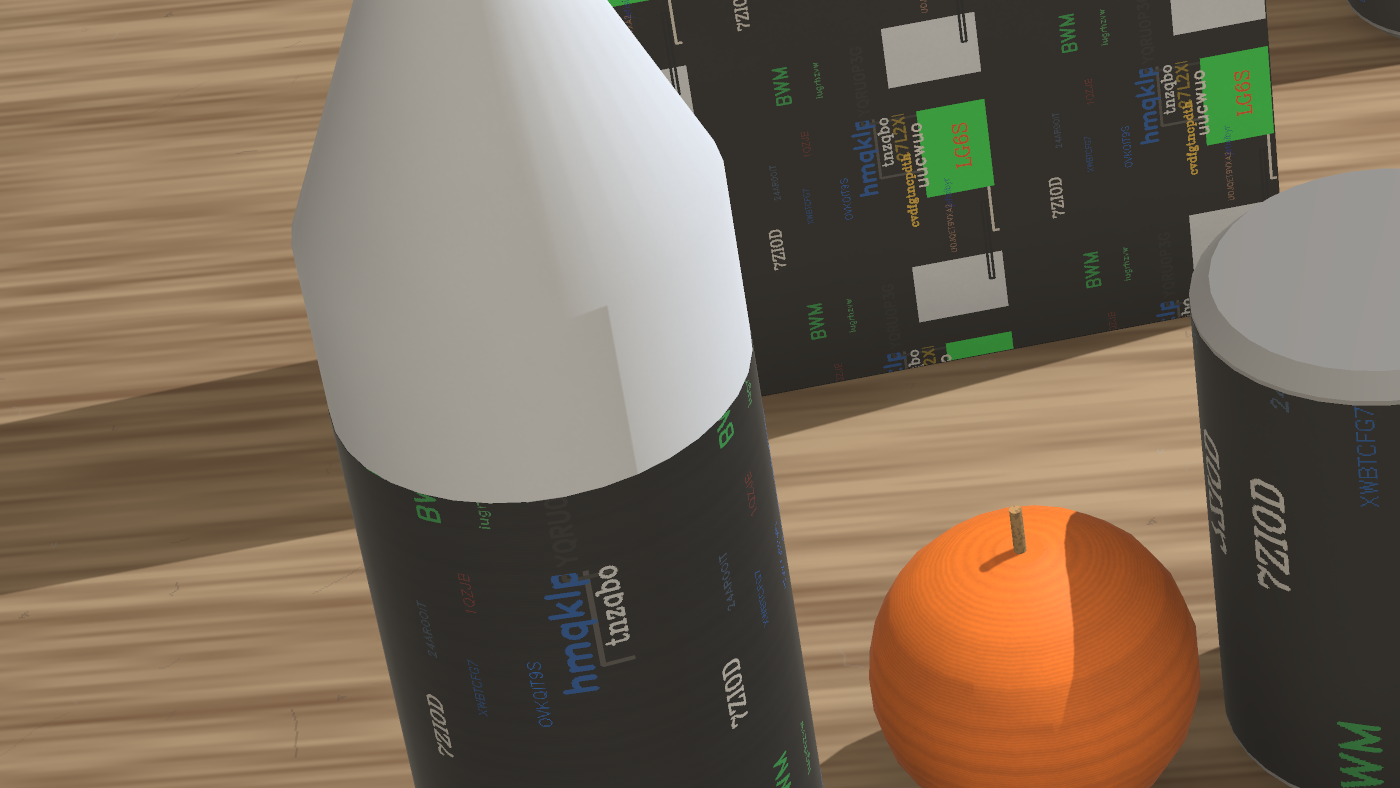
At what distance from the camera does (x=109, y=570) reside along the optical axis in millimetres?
1029

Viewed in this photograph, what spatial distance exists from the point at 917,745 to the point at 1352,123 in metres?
0.27

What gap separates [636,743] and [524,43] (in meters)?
0.14

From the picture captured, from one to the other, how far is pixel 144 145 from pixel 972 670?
1.203 ft

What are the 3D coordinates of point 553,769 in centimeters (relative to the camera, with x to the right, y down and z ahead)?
(-2.6, 6.7, 81.6)

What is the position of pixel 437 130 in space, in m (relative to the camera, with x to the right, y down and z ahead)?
(-0.043, -0.043, 0.752)

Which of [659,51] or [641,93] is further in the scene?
[659,51]

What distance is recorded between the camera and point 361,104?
2.491 ft

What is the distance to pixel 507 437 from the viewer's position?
2.532 feet

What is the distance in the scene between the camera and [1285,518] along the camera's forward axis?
0.87 m

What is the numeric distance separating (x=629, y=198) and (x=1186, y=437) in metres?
0.28

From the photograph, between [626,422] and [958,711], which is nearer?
[626,422]

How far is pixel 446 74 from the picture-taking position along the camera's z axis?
29.49 inches

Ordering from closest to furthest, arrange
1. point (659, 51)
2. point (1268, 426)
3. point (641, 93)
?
point (641, 93), point (1268, 426), point (659, 51)

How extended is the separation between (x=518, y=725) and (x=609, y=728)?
0.64 inches

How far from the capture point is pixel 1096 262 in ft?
3.40

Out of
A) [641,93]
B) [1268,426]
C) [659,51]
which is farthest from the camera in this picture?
[659,51]

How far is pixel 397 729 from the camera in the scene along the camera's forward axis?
0.97 metres

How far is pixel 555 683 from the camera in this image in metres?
0.80

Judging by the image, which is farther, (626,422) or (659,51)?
(659,51)

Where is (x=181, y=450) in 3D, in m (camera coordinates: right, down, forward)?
(-0.120, 0.013, 1.062)

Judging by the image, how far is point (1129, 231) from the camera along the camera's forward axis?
103.3 cm

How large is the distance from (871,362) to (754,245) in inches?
1.73
